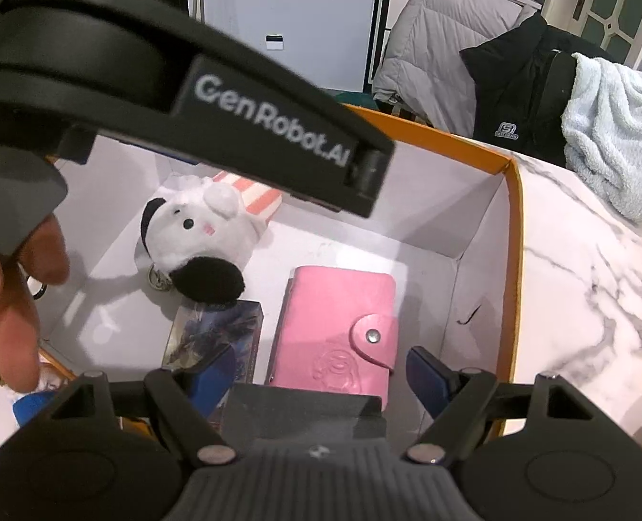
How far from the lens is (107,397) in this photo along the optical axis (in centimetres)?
6.8

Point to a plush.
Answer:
[200, 237]

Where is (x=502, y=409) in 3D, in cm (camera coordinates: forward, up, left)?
(7.9, -3.9, -4.8)

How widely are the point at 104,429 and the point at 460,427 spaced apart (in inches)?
2.91

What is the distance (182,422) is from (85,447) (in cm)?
2.3

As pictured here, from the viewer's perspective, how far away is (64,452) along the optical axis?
47 millimetres

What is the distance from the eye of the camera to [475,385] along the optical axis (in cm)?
8.3

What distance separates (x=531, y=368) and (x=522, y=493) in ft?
0.748

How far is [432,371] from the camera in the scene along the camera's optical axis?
10.4 cm

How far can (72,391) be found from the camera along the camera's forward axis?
70mm

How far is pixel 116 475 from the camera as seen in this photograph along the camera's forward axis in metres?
0.046

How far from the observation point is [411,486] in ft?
0.155

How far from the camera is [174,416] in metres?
0.067

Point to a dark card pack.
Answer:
(219,332)

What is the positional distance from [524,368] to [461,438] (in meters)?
0.213

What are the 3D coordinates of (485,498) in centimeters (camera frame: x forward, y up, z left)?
(4.3, -3.8, -2.6)

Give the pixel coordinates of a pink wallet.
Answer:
[334, 327]
